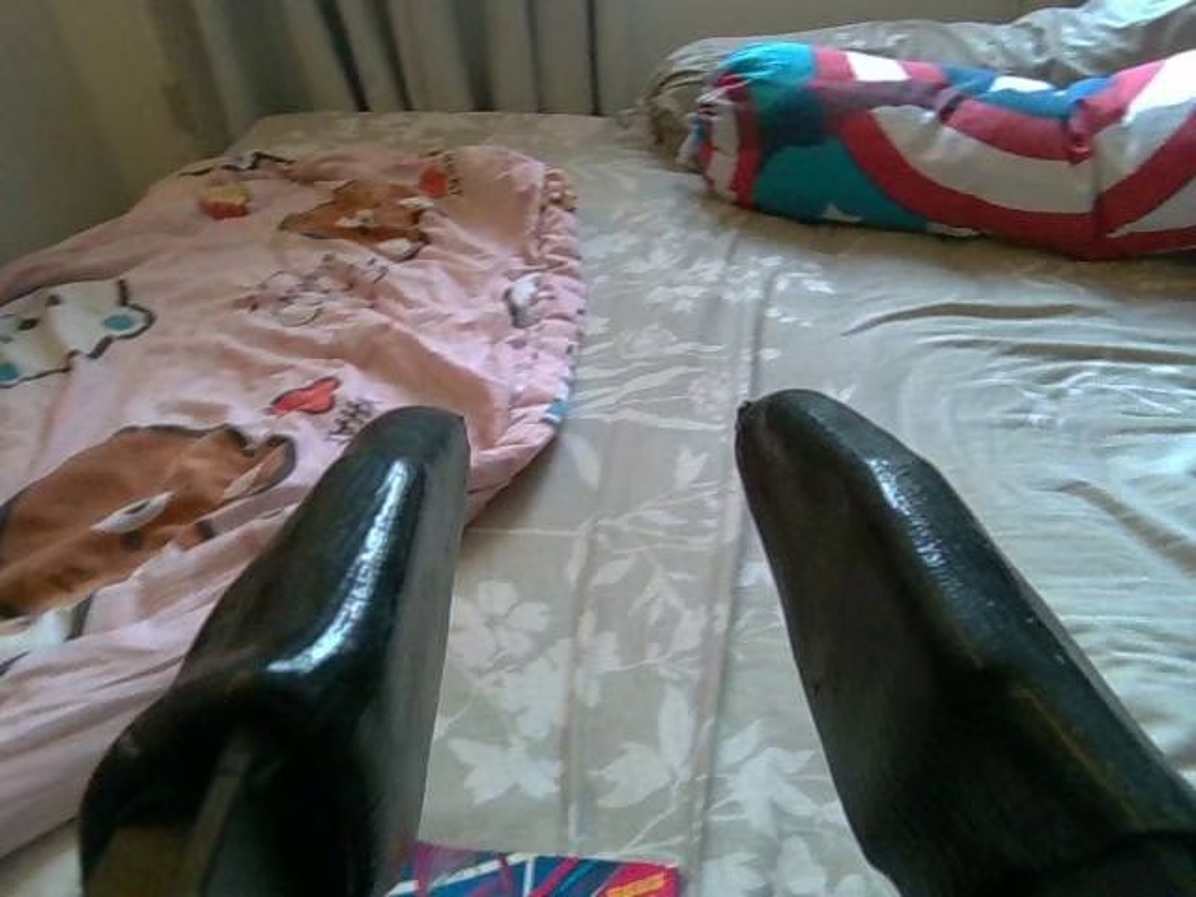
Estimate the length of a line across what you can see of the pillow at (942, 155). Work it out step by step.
True span ≈ 20.1 cm
Edges: (941, 231), (944, 65)
Span in pixels = √((944 − 941)² + (231 − 65)²) = 166 px
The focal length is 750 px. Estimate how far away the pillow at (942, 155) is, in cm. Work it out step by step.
Depth = focal length × true span ÷ span in pixels = 750 × 20.1 ÷ 166 = 90.8 cm
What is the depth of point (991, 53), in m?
1.059
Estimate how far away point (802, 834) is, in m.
0.390
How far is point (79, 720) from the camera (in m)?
0.392
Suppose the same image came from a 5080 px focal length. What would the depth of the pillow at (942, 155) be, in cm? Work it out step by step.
Depth = focal length × true span ÷ span in pixels = 5080 × 20.1 ÷ 166 = 615.1 cm
